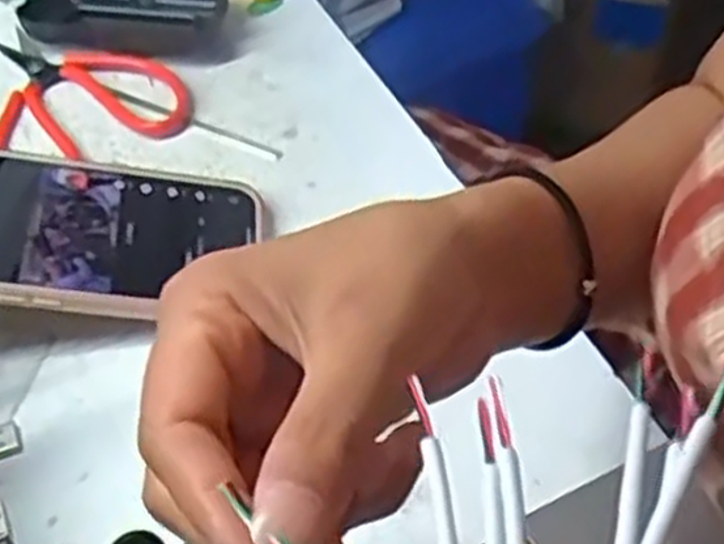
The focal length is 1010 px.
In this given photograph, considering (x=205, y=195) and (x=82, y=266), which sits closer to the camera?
(x=82, y=266)

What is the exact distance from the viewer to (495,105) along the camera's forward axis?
1173mm

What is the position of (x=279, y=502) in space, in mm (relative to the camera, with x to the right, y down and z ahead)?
(-17, 46, 201)

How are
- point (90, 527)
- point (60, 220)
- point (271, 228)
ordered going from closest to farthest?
point (90, 527) → point (60, 220) → point (271, 228)

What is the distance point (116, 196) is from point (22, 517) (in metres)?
0.140

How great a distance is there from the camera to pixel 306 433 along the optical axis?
0.683ft

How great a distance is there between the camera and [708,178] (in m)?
0.286

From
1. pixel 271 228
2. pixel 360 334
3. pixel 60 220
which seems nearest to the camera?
pixel 360 334

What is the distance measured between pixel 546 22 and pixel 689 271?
945mm

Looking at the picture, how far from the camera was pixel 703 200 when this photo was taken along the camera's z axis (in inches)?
11.06

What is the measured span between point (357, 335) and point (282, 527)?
0.044 m

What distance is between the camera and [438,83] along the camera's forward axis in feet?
3.682

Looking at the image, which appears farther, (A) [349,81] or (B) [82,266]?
(A) [349,81]

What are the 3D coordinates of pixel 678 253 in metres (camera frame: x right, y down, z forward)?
(0.087, -0.005, 0.283)

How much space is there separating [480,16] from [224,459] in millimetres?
994

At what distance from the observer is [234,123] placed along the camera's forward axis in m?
0.506

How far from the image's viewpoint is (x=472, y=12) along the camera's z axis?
1132mm

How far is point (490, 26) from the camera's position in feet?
3.745

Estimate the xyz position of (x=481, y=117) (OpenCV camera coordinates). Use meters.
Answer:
(0.138, -0.181, 1.177)

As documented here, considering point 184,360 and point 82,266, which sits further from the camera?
point 82,266

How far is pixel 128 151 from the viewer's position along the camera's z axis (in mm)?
496

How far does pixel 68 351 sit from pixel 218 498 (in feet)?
0.791

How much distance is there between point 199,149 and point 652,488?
1.155ft
